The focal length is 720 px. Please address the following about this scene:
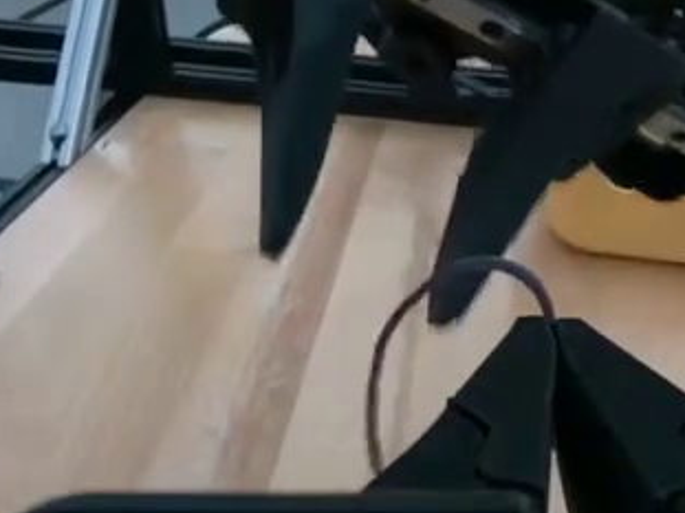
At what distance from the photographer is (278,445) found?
296 millimetres

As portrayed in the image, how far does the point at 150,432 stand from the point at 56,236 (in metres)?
0.157

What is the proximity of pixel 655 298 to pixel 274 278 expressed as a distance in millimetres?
201

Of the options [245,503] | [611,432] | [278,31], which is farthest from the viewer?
[278,31]

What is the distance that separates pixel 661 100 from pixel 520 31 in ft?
0.125

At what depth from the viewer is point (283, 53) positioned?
14.6 centimetres

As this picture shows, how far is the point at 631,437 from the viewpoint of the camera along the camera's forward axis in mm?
66

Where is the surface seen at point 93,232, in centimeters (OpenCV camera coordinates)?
(-13.1, -1.4, 41.7)

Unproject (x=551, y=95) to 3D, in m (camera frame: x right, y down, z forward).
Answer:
(0.046, -0.035, 0.151)

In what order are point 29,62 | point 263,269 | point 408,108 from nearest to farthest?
point 263,269 → point 408,108 → point 29,62

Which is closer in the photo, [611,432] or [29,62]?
[611,432]

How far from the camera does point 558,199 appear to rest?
38.3 centimetres

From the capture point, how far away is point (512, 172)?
0.484 ft

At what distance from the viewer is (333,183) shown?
0.457 meters

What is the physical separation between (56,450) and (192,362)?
6.2 centimetres

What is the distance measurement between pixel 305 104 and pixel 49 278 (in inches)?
11.16

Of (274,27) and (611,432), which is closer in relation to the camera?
(611,432)

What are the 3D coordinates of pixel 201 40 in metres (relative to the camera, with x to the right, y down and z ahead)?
(-0.108, -0.170, 0.585)

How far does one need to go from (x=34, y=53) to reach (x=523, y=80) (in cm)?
49.5

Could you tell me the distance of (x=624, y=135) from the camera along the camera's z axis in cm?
16.7

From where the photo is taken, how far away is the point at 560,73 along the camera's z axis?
0.151 meters

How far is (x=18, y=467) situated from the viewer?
29.4 cm

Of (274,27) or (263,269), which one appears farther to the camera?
(263,269)
